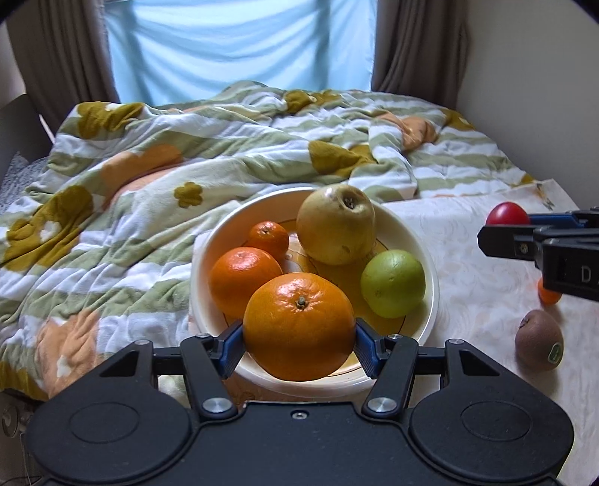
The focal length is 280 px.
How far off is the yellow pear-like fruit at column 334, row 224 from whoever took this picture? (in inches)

approximately 8.3 in

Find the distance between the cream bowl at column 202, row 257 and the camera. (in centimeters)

approximately 22.0 cm

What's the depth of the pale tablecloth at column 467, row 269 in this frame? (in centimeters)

approximately 25.4 cm

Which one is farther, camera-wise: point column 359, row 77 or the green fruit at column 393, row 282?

point column 359, row 77

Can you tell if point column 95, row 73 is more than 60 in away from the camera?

no

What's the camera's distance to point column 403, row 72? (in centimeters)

approximately 107.1 cm

